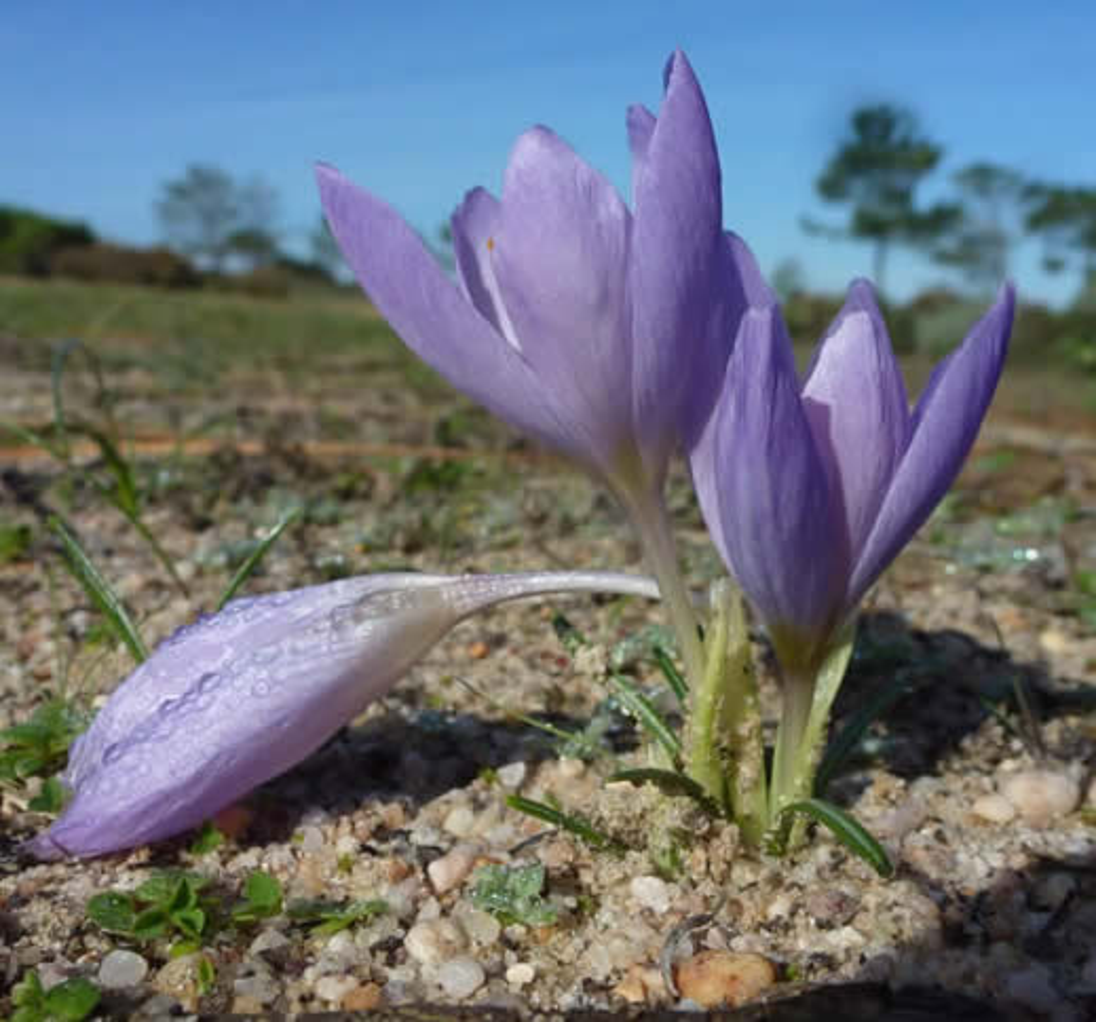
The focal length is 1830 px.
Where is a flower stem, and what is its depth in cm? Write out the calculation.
Location: (670, 581)
Edge pixels: (645, 501), (700, 683)
Size in the image = √((700 − 645)² + (683 − 501)²) = 190 px
True size ≈ 1.7 cm
Distance = focal length × true size / size in the image = 1830 × 1.7 / 190 = 16.4 cm
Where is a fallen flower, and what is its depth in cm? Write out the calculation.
Location: (260, 693)
Edge pixels: (32, 845), (647, 579)
Size in the image = √((647 − 32)² + (845 − 579)²) = 670 px
True size ≈ 6.1 cm
Distance = focal length × true size / size in the image = 1830 × 6.1 / 670 = 16.7 cm
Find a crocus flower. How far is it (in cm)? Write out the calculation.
Location: (579, 303)
Edge pixels: (482, 188), (697, 670)
Size in the image = √((697 − 482)² + (670 − 188)²) = 528 px
True size ≈ 4.4 cm
Distance = focal length × true size / size in the image = 1830 × 4.4 / 528 = 15.3 cm
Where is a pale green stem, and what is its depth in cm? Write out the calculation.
Location: (708, 706)
Edge pixels: (708, 795), (719, 585)
Size in the image = √((719 − 708)² + (795 − 585)²) = 210 px
True size ≈ 1.9 cm
Distance = focal length × true size / size in the image = 1830 × 1.9 / 210 = 16.6 cm
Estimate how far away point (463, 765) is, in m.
0.20
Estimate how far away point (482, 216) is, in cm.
16.4
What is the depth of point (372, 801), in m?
0.19
